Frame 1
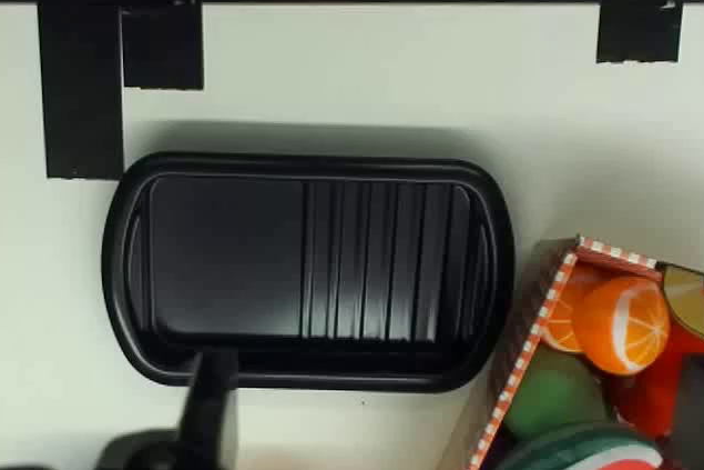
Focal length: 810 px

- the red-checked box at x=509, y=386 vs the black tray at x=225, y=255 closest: the red-checked box
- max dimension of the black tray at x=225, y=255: 26.0 centimeters
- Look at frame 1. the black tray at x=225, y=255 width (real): 15.4 centimeters
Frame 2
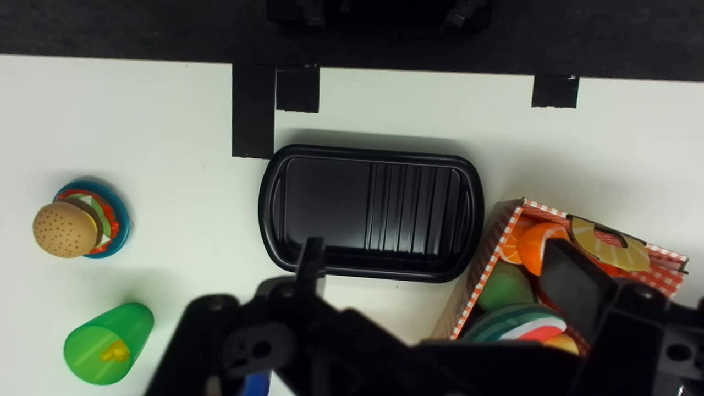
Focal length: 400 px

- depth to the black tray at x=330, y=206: 49.4 centimeters
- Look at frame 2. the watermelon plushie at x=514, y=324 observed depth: 40.3 centimeters
